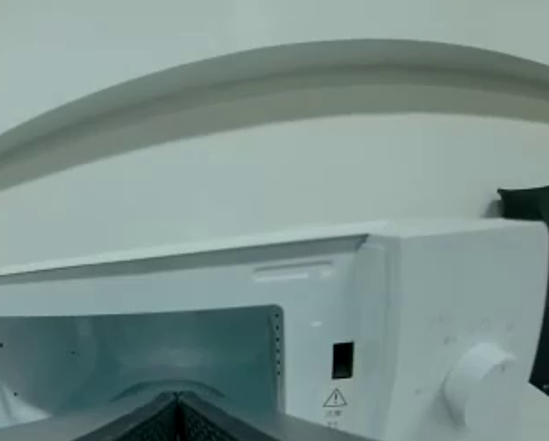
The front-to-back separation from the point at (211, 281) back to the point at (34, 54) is 479 mm.
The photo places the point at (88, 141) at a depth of 769 mm.
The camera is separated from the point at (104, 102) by 701 mm.
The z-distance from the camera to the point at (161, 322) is 379 mm.
